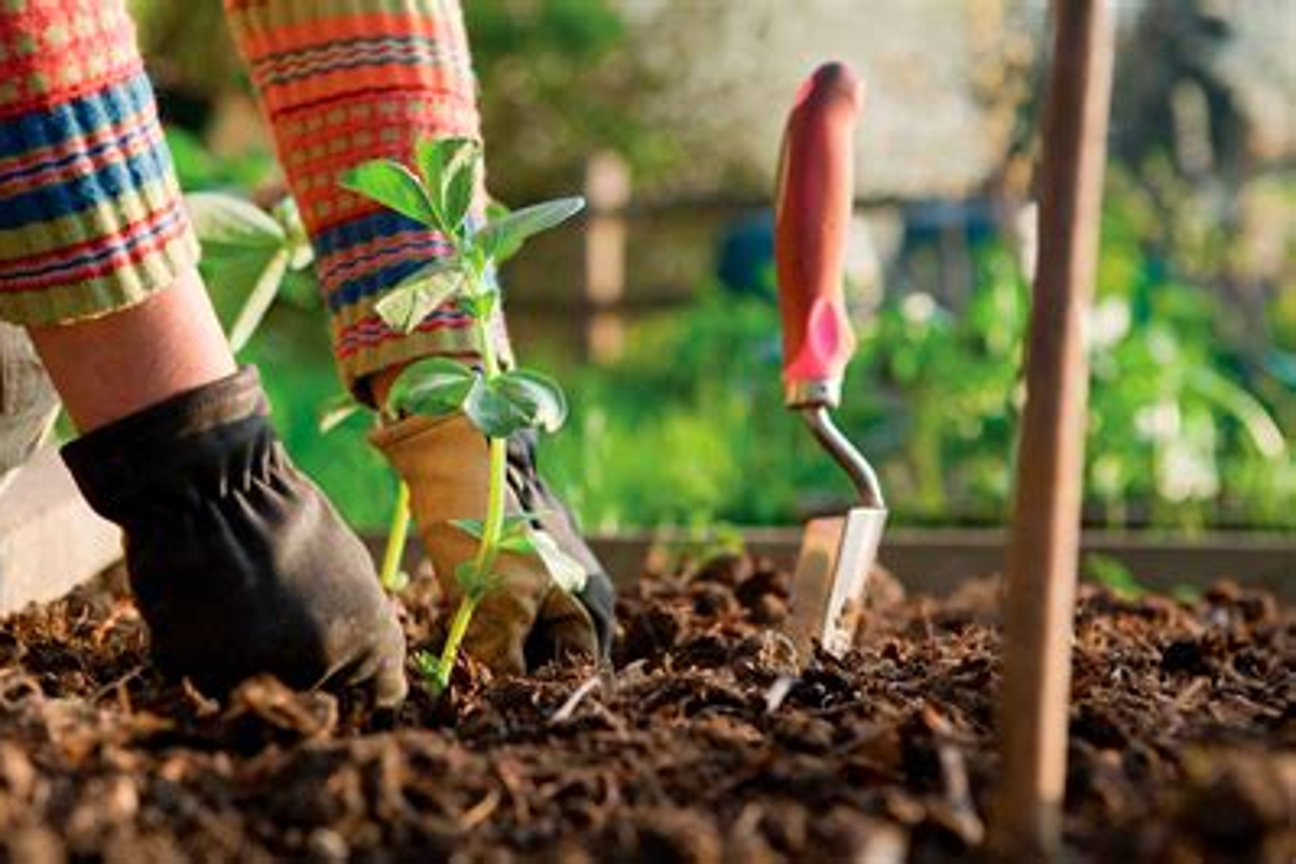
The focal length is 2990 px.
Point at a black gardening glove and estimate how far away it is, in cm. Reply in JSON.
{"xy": [238, 547], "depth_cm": 106.8}
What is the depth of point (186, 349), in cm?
107.3
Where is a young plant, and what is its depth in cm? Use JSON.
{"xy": [466, 381], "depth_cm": 113.0}
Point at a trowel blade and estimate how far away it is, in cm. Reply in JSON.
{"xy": [833, 579], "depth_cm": 128.9}
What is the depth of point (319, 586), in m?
1.081
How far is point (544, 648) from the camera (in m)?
1.239
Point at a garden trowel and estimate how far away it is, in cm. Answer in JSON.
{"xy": [823, 349], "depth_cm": 127.5}
